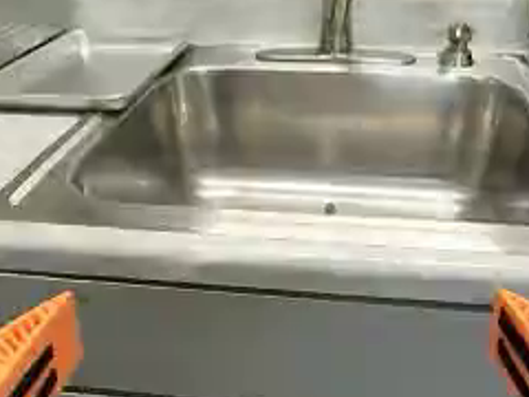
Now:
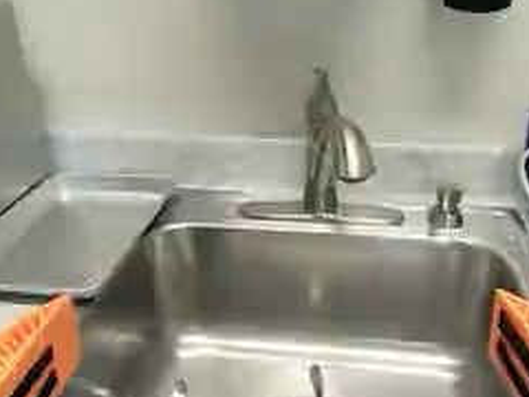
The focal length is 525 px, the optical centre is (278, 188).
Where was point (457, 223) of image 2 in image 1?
[467, 63]
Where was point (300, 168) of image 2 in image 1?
[316, 18]
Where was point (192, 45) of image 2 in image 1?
out of view
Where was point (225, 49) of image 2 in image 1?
out of view
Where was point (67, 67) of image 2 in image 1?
out of view
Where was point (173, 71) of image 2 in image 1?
out of view
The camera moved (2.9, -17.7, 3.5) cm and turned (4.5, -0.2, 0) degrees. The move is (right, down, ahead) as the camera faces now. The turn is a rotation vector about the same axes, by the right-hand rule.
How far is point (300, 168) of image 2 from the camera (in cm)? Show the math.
Same point in image 1: (316, 18)
Lens distortion: small
Corrected for the turn = (316, 18) rotated by (-4.5, 0.2, 0) degrees = (317, 62)
Disparity in y = 62 − 168 = -106 px
Pixels from centre = 62 − 188 = -126 px
Depth = (focal length × move down − pixels from centre × move ahead) / disparity = (525 × (-17.7) − (-126) × 3.5) / (-106) = (-9292.5 − (-441)) / (-106) = -8851.5 / (-106) = 83.5 cm
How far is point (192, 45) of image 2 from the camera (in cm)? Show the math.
Same point in image 1: out of view, so can't triangulate
Depth ≈ 81.0 cm
